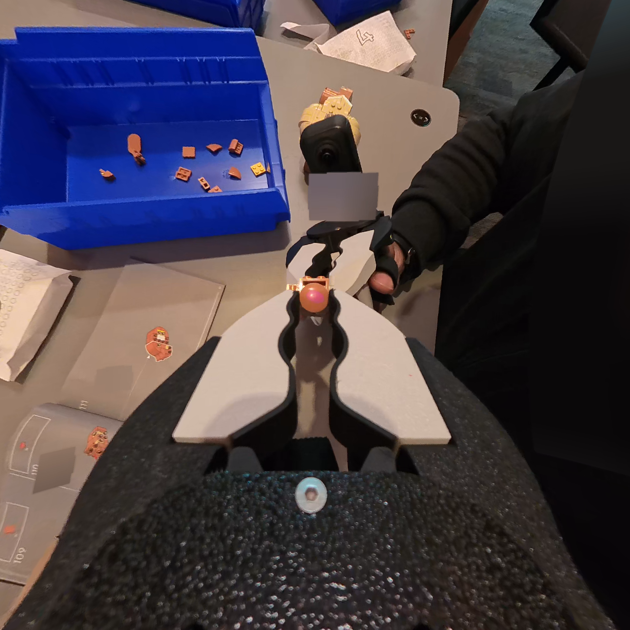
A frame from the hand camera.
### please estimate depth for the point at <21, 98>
303 mm

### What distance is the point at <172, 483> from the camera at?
54 mm

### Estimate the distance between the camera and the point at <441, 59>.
575 mm

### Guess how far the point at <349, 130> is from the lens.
218 mm

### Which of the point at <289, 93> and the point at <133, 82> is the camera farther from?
The point at <289, 93>

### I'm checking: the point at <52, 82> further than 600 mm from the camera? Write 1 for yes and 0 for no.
0

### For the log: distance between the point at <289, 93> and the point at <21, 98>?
335 mm

